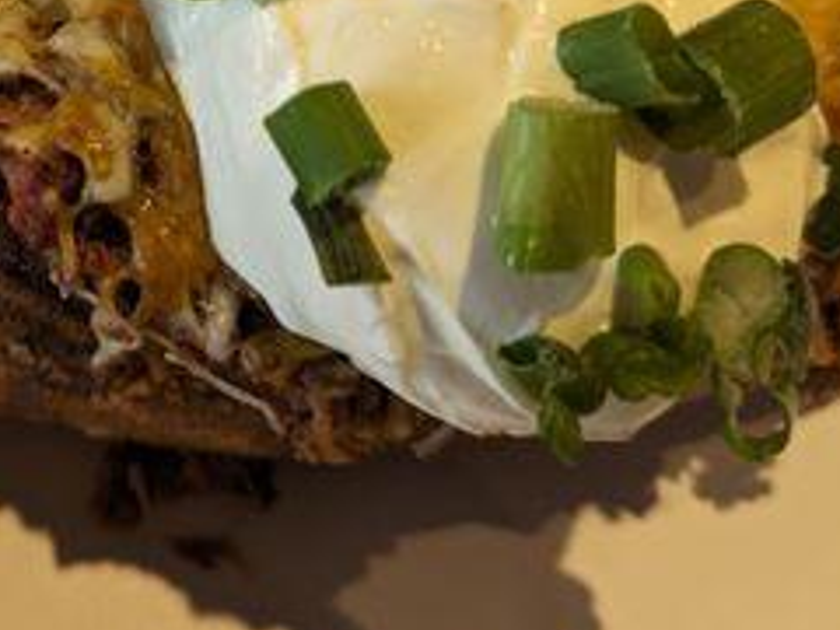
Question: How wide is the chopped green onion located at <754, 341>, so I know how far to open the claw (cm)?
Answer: about 1.1 centimetres

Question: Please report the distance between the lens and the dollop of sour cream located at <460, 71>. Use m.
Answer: about 0.241 metres

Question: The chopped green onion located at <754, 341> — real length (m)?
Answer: about 0.023 metres

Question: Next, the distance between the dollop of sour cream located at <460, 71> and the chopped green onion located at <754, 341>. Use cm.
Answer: about 4.3 centimetres

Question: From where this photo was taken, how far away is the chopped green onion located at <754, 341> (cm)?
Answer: about 23.9 centimetres

